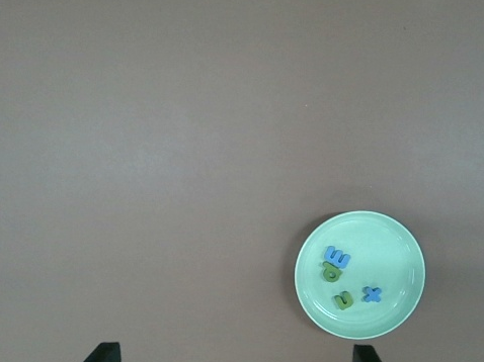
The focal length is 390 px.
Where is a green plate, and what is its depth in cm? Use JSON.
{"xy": [385, 262], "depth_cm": 61.6}
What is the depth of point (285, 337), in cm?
63.3
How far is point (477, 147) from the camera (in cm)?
60.6
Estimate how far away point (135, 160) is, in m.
0.608
